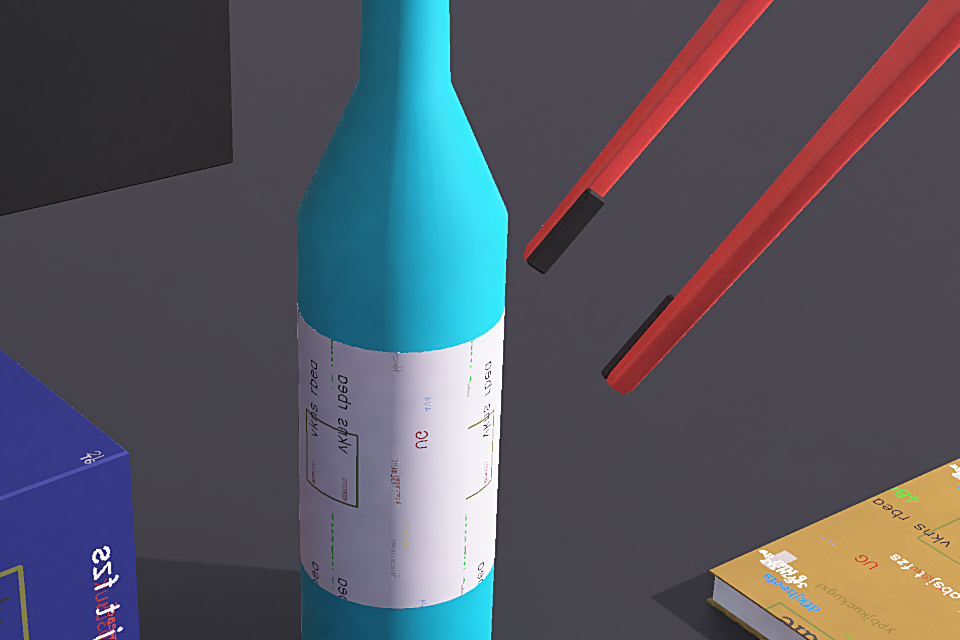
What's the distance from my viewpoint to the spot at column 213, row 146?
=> 0.914 m.
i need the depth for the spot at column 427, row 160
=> 0.740 m.
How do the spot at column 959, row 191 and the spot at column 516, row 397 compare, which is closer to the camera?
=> The spot at column 516, row 397.
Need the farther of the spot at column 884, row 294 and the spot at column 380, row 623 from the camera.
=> The spot at column 884, row 294.
